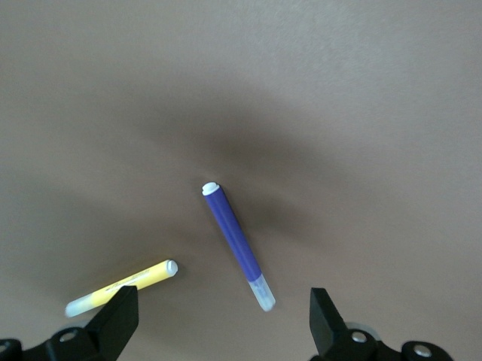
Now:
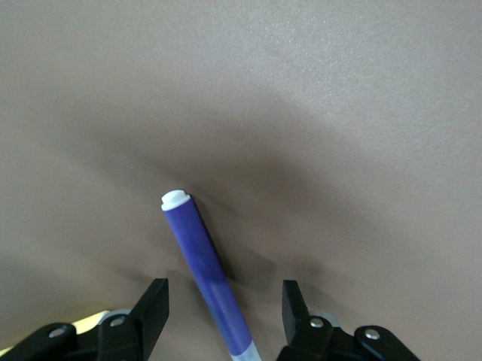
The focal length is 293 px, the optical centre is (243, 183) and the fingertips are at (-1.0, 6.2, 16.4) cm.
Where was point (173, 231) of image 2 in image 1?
[211, 208]
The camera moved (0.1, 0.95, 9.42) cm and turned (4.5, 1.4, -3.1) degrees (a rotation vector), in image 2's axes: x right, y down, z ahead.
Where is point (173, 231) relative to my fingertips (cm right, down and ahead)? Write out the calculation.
In image 1: (211, 208)
Lens distortion: small
Without the rotation = (211, 208) rotated by (-4.5, -1.4, 3.1) degrees = (201, 229)
Shift in x = 201 - 173 = 28 px
Pixels from centre = 201 - 243 = -42 px
Depth = (focal length × move right - pixels from centre × move ahead) / shift = (293 × 0.1 - (-42) × 9.42) / 28 = (29.3 - (-395.64)) / 28 = 424.94 / 28 = 15.2 cm
Right of the camera = (x - centre x) × depth / focal length = (173 - 243) × 15.2 / 293 = -3.6 cm
Down from the camera = (y - centre y) × depth / focal length = (231 - 183) × 15.2 / 293 = 2.5 cm
From the fingertips = (right, down, depth) - fingertips = (-3.6, 2.5, 15.2) - (-1.0, 6.2, 16.4) = (-2.6, -3.7, -1.2) cm
Between the fingers? no
